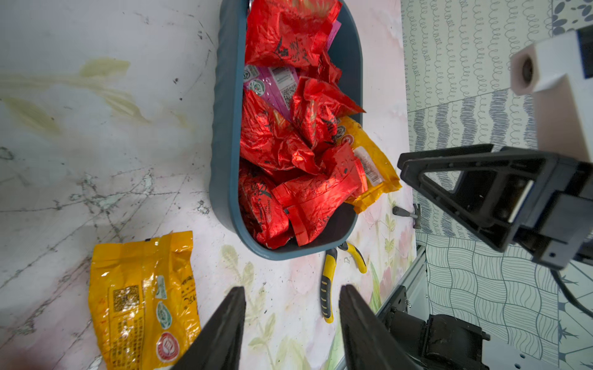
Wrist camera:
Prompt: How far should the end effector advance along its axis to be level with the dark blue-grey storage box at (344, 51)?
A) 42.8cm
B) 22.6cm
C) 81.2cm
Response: B

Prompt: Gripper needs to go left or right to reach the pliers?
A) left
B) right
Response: B

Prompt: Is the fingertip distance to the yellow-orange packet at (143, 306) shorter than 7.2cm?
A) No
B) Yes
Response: A

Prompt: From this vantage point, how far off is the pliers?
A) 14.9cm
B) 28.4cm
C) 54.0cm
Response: B

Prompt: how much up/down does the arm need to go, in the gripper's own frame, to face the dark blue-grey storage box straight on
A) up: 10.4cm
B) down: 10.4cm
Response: A

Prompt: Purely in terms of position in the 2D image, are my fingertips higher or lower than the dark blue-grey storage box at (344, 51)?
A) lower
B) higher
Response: A

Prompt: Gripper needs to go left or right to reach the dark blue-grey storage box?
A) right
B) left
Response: A

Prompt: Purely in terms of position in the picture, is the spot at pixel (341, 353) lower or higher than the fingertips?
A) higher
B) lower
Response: B

